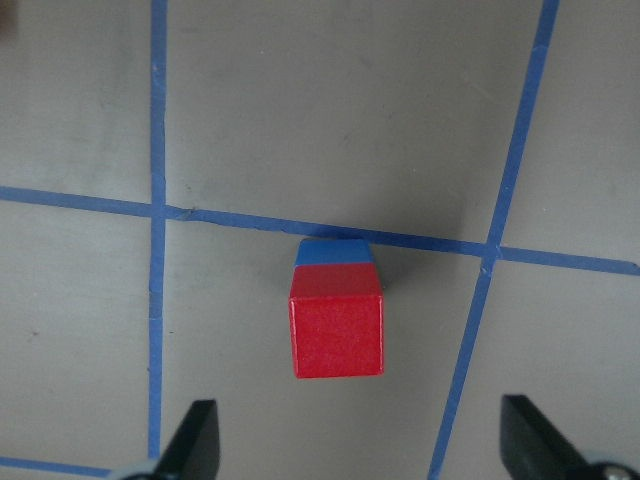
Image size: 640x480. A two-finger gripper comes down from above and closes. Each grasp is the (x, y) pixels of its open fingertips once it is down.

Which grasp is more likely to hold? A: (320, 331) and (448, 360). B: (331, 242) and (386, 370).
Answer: B

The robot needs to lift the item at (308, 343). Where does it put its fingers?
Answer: [[275, 312], [396, 310]]

